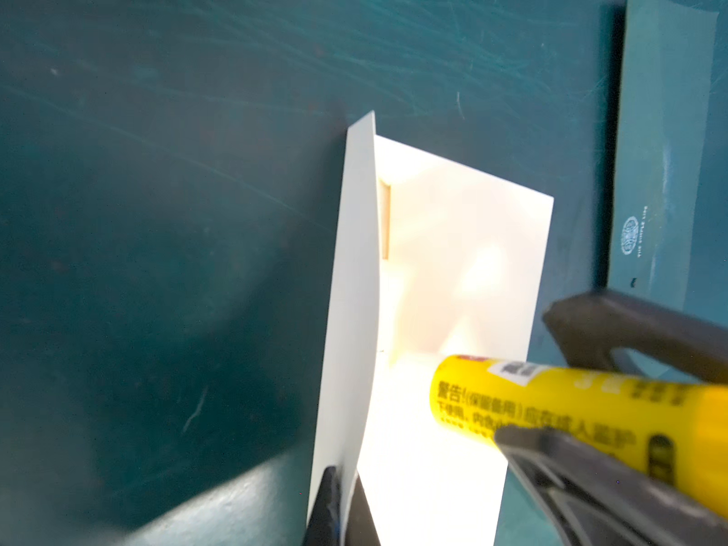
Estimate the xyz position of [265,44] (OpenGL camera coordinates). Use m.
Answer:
(-0.028, 0.059, -0.086)

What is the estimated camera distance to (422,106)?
11.4 cm

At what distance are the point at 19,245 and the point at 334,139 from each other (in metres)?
0.08

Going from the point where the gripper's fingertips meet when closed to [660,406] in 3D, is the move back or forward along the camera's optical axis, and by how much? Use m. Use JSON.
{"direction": "back", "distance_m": 0.027}

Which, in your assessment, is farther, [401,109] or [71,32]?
[401,109]

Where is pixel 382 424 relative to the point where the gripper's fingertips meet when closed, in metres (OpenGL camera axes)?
(0.014, -0.002, -0.030)

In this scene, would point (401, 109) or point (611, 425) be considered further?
point (401, 109)

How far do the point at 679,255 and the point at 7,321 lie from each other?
34.5 centimetres

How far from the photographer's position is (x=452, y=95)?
0.392ft

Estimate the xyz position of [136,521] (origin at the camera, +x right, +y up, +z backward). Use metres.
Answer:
(-0.067, -0.069, -0.081)

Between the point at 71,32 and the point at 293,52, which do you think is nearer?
the point at 71,32

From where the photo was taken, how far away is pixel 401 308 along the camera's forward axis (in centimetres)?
11.9

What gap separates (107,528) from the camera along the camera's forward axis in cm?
7.7

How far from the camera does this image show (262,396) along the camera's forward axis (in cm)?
9.6

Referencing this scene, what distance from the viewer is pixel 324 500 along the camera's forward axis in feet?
0.24

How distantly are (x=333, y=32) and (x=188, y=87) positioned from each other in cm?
4.6

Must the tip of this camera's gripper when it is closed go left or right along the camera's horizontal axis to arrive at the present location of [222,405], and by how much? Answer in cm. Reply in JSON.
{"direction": "left", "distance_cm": 3.7}

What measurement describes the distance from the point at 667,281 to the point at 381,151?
240 mm

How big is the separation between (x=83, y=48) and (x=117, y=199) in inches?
1.22

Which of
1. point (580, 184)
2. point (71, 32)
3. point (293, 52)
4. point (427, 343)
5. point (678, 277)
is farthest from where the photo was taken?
point (678, 277)

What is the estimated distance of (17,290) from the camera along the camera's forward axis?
6.4cm

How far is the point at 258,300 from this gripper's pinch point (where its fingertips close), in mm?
54

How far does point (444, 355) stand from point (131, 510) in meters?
0.12

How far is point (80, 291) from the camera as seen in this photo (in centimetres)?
7.0

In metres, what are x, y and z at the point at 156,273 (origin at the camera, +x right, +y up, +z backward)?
(-0.056, 0.000, -0.078)

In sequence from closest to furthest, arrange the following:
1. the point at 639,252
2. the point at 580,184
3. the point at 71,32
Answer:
the point at 71,32 < the point at 580,184 < the point at 639,252

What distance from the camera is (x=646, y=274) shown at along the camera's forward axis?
0.693ft
